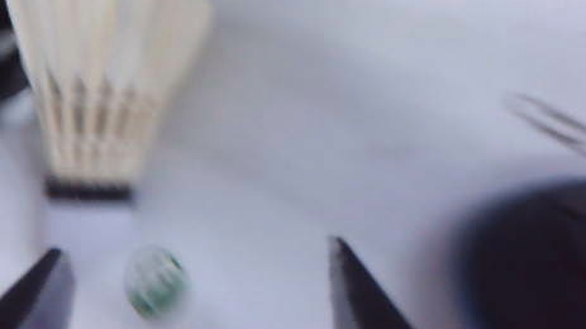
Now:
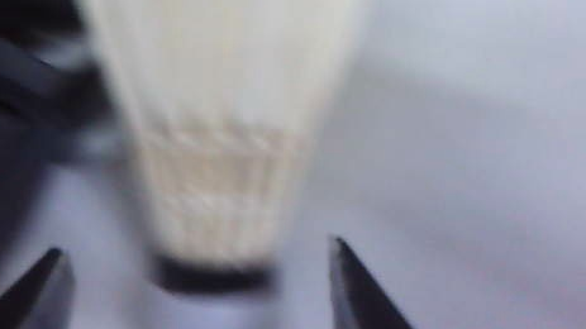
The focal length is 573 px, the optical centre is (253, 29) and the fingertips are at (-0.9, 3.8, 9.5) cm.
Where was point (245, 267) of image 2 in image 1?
[108, 185]
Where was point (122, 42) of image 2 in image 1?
[31, 29]
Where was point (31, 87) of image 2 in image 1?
out of view
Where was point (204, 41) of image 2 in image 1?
[89, 30]
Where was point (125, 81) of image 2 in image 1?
[31, 56]
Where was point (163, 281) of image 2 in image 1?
[49, 196]
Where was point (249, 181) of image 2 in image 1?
[114, 127]
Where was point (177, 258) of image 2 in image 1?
[59, 179]
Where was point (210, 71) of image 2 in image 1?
[91, 51]
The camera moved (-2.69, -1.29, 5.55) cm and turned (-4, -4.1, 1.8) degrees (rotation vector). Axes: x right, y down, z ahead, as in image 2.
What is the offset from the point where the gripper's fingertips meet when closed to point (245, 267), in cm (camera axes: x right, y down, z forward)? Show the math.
In image 1: (108, 185)
Lens distortion: small
With the camera's turn undone = (108, 185) rotated by (4, 4.1, -1.8) degrees = (157, 144)
Shift in y = 144 - 267 = -123 px
Pixels from centre = 144 - 29 = 115 px
Depth = (focal length * move down - pixels from centre * move ahead) / shift = (573 * (-1.29) - 115 * 5.55) / (-123) = (-739.17 - 638.25) / (-123) = -1377.42 / (-123) = 11.2 cm
Right of the camera = (x - centre x) * depth / focal length = (245 - 253) * 11.2 / 573 = -0.2 cm
Down from the camera = (y - centre y) * depth / focal length = (267 - 29) * 11.2 / 573 = 4.7 cm
From the fingertips = (right, down, depth) - fingertips = (-0.2, 4.7, 11.2) - (-0.9, 3.8, 9.5) = (0.7, 0.9, 1.7) cm
Between the fingers? maybe
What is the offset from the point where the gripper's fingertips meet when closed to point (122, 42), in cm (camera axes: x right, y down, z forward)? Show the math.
In image 1: (31, 29)
Lens distortion: small
With the camera's turn undone = (31, 29) rotated by (4, 4.1, -1.8) degrees = (76, -4)
Shift in x = 76 - 122 = -46 px
Pixels from centre = 76 - 253 = -177 px
Depth = (focal length * move right - pixels from centre * move ahead) / shift = (573 * (-2.69) - (-177) * 5.55) / (-46) = (-1541.37 - (-982.35)) / (-46) = -559.02 / (-46) = 12.2 cm
Right of the camera = (x - centre x) * depth / focal length = (122 - 253) * 12.2 / 573 = -2.8 cm
Down from the camera = (y - centre y) * depth / focal length = (42 - 29) * 12.2 / 573 = 0.3 cm
From the fingertips = (right, down, depth) - fingertips = (-2.8, 0.3, 12.2) - (-0.9, 3.8, 9.5) = (-1.9, -3.5, 2.7) cm
Between the fingers? no
